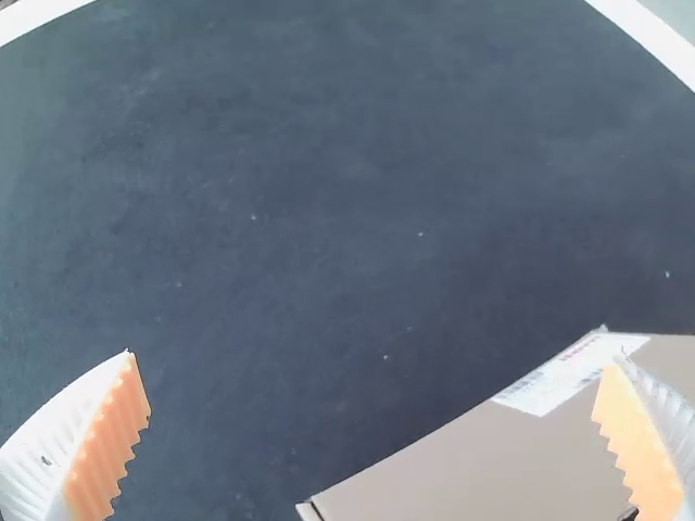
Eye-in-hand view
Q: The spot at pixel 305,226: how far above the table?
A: around 0 mm
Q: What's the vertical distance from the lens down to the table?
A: around 339 mm
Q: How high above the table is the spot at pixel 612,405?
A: around 225 mm
